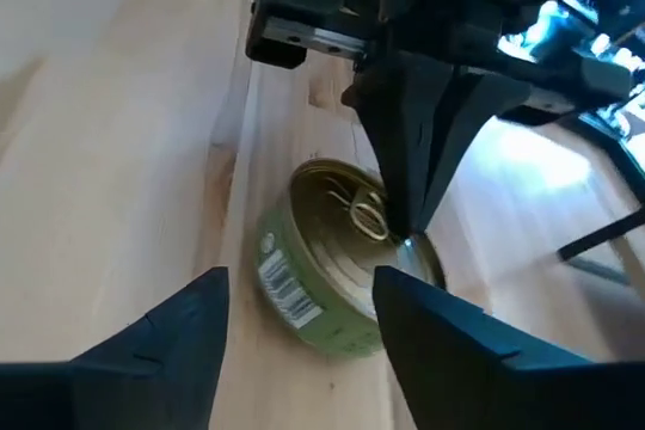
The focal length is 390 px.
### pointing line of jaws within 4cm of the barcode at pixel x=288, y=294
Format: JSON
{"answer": true}

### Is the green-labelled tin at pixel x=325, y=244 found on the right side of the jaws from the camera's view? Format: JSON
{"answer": true}

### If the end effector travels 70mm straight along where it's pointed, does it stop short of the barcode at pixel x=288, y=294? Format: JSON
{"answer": false}

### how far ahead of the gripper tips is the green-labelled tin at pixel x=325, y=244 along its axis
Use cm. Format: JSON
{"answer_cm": 4.3}

